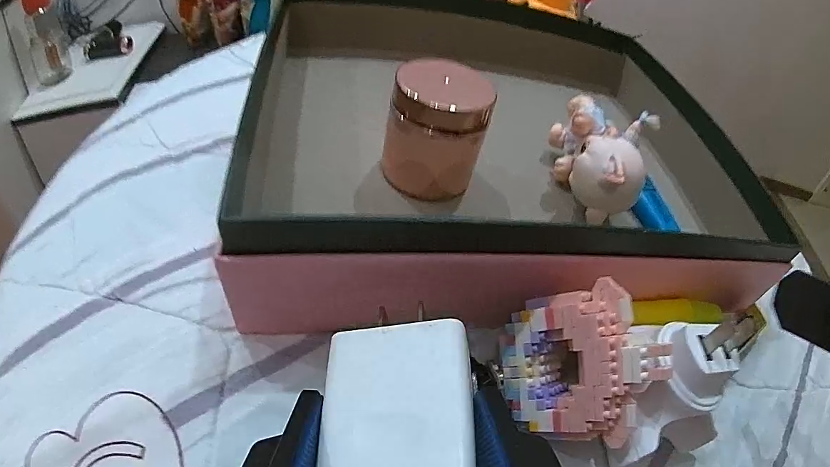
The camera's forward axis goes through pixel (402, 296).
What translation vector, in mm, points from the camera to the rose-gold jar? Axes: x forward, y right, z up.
(167, 19, 75)
